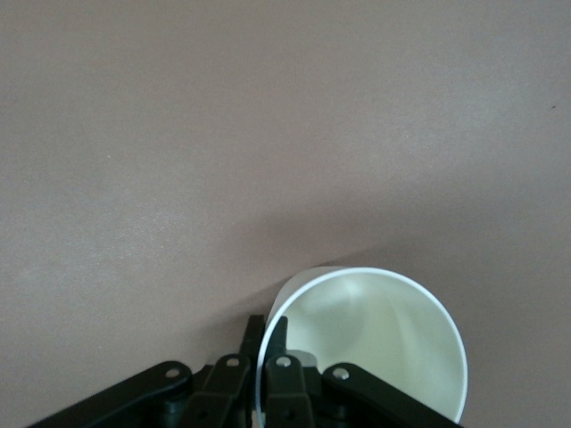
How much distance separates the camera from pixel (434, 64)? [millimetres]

222

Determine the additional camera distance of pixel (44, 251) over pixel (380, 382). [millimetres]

90

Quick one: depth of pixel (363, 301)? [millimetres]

197

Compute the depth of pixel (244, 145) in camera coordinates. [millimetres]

208

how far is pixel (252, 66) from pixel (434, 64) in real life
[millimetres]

117

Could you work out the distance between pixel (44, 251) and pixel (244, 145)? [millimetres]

130

